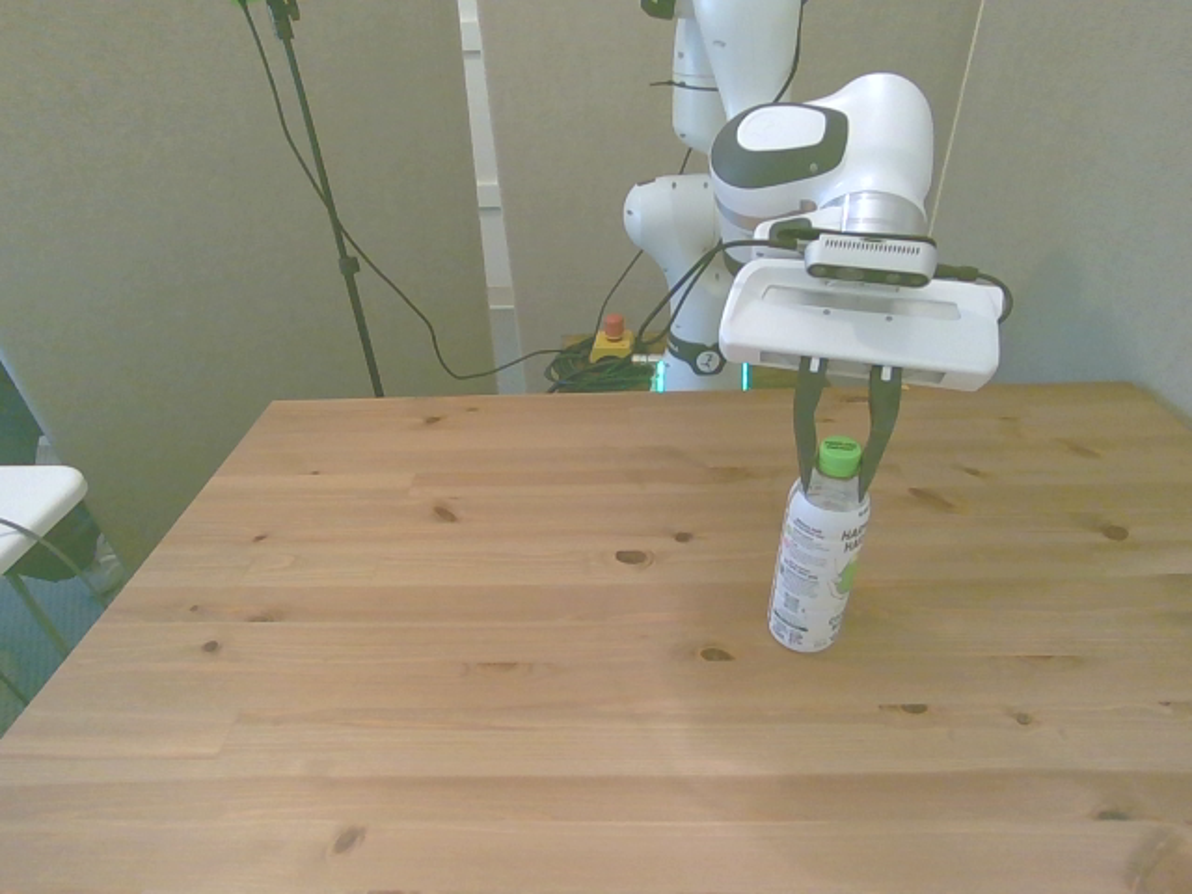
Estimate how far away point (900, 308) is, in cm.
53.9
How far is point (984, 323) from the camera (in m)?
0.520
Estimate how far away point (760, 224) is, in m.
0.614
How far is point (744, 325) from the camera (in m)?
0.557
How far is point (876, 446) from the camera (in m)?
0.514
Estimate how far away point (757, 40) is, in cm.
69.0
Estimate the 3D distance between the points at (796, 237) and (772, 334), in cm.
7.8
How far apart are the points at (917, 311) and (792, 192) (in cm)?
13.7
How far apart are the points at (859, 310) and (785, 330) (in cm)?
5.6
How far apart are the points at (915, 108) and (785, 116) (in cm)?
10.0
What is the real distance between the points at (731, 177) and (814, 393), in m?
0.191
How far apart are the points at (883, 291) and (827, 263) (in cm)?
4.7
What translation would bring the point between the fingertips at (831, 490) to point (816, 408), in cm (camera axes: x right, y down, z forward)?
-0.7, -5.9, 1.0
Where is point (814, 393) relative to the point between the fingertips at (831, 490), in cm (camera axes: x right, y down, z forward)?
-0.8, -7.0, 1.4
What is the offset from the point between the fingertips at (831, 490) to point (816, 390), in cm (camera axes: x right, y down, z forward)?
-0.6, -7.3, 1.5
